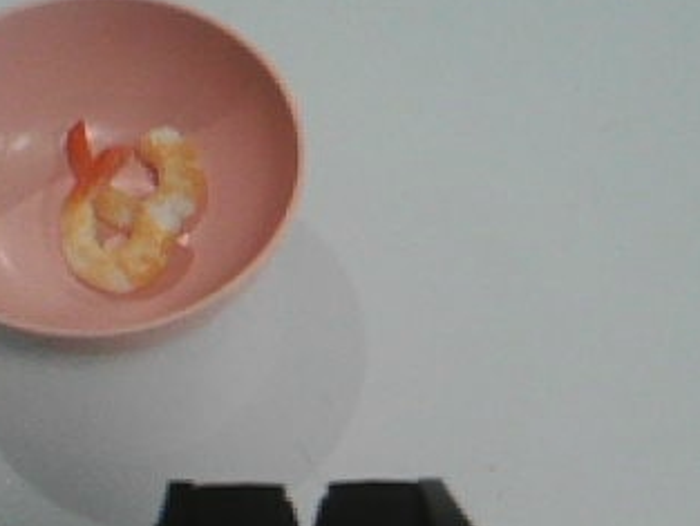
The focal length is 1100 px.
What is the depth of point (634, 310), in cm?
40.5
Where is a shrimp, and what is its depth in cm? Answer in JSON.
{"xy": [126, 260], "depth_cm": 38.4}
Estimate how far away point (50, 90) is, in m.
0.396
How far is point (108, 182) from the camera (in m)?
0.398
